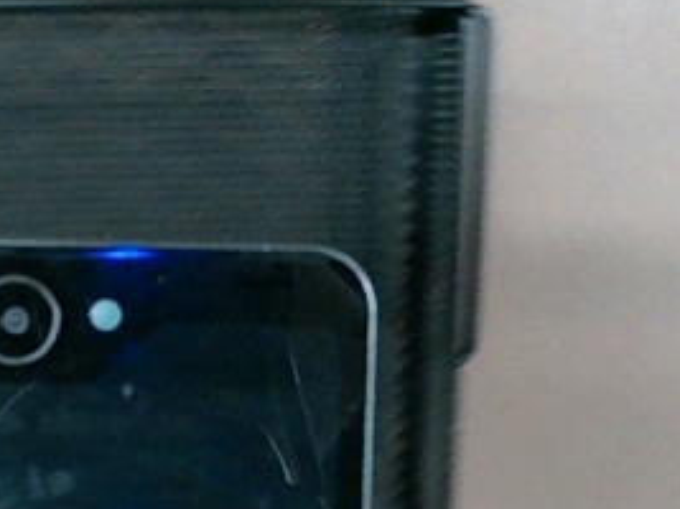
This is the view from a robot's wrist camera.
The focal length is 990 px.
From the lens, the point at x=334, y=288 is about 5.6 inches away.
The straight-line distance between the point at x=350, y=273 and the point at x=301, y=235 is 9.0 inches.
Measured from the camera, the point at x=197, y=273 is 5.4 inches away.
Between the point at x=495, y=500 and the point at x=350, y=273, the one lying at greater depth is the point at x=495, y=500.
Seen from the camera, the point at x=16, y=431 lies at a depth of 5.3 inches.
The scene depth at the point at x=301, y=235 is 14.6 inches.
